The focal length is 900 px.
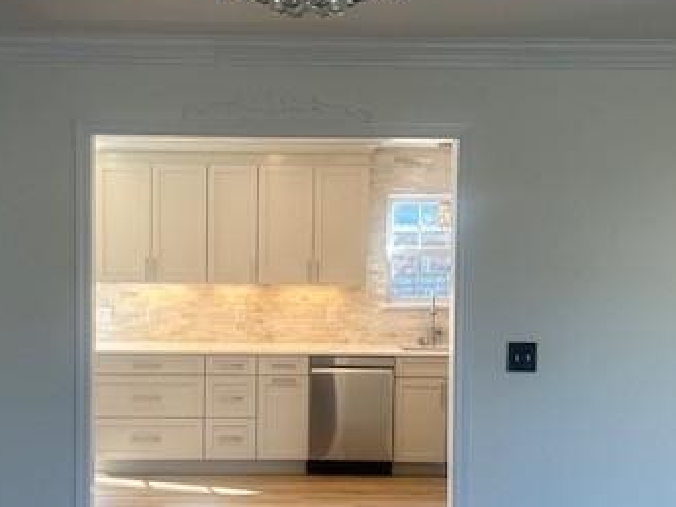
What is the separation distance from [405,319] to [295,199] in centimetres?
130

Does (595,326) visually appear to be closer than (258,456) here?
Yes

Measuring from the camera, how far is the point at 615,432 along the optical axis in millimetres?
3715

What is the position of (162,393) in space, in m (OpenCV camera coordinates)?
(-1.26, 1.00, 6.35)

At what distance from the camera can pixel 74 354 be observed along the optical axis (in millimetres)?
3563

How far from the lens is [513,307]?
370 centimetres

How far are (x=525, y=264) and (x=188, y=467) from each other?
358 centimetres

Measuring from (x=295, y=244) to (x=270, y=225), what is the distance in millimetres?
227

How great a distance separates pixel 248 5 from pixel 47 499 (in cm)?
208

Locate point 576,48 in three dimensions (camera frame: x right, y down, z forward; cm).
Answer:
(95, -81, 371)

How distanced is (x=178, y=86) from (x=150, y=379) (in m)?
3.21

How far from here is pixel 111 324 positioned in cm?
688

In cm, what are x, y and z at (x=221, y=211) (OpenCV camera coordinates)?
(-86, -31, 661)

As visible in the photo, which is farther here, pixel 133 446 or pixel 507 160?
pixel 133 446

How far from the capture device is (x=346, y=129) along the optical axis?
3.68 meters

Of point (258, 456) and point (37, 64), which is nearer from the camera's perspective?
point (37, 64)

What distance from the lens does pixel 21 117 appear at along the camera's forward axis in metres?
3.56

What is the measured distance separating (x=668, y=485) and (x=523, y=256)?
3.62 feet

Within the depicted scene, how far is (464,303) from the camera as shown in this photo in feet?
12.1

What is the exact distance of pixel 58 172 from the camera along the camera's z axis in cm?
357

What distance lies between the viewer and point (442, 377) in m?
6.51
